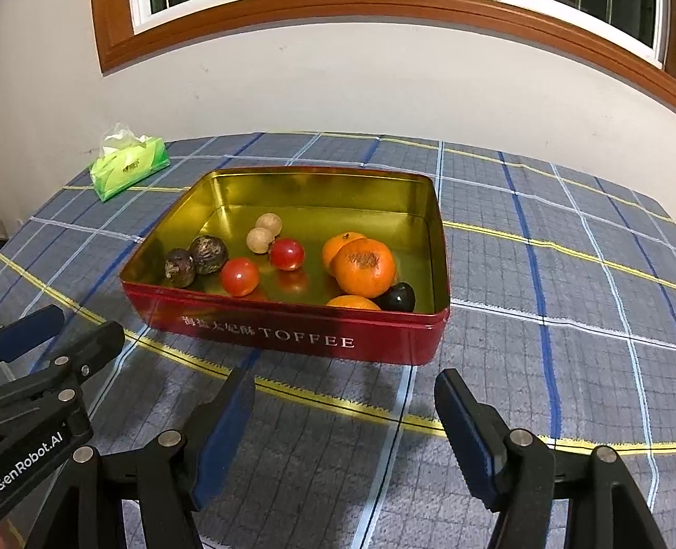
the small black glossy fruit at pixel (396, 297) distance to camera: 0.218m
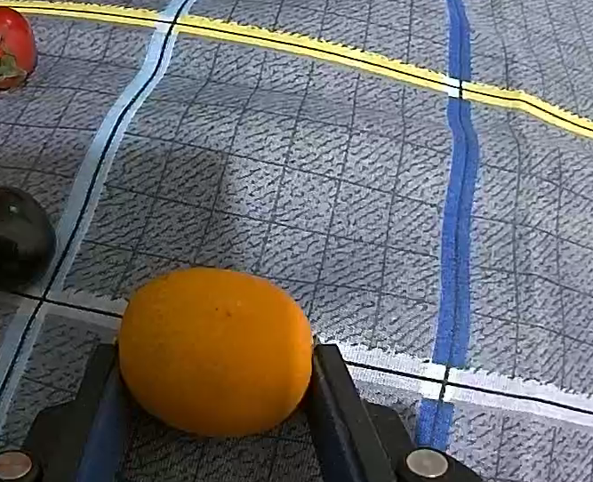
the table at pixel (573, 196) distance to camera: 0.169m
